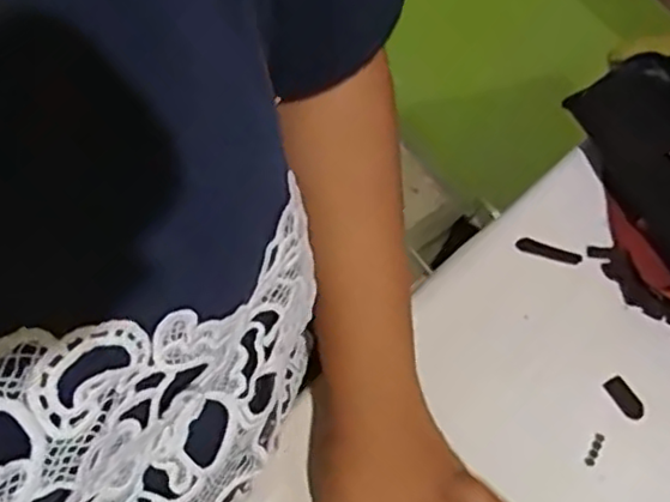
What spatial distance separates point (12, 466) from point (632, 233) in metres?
0.427

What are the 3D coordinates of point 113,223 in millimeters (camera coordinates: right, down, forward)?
(-57, -7, 188)

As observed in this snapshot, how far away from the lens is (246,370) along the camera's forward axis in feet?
0.863

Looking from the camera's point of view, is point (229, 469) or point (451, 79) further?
point (451, 79)

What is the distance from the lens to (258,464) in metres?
0.308

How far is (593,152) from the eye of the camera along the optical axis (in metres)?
0.517

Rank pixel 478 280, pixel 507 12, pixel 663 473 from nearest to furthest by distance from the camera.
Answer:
1. pixel 663 473
2. pixel 478 280
3. pixel 507 12

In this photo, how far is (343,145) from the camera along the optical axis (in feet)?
1.293

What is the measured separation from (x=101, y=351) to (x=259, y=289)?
6.2 cm

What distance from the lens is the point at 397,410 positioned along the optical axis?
0.405 meters

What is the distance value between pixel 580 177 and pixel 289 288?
12.94 inches

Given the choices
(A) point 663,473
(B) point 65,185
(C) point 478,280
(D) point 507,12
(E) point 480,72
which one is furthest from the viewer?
(E) point 480,72

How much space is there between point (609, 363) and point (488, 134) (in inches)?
26.89

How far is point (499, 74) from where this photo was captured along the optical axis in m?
1.031

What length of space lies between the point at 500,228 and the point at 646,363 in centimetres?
12.6

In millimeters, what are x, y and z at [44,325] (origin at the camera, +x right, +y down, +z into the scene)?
(-76, 20, 191)

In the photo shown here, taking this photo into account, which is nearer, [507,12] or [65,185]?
[65,185]

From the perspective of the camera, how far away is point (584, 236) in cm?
50.9

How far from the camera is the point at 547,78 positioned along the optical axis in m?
0.959

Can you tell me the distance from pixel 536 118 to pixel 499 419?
0.636m

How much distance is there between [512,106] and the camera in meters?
1.042

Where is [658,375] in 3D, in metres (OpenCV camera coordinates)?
(0.204, 0.079, 0.479)
